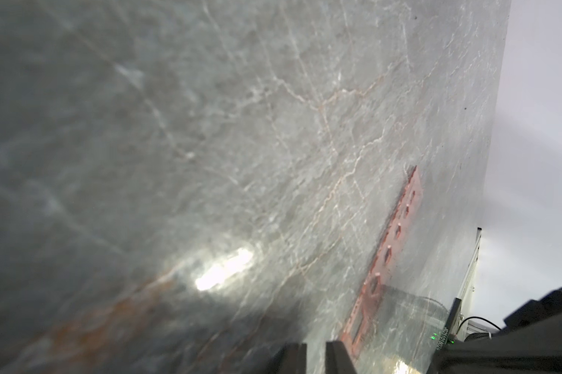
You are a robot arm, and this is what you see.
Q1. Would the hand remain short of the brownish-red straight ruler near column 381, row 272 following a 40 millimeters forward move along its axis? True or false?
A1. True

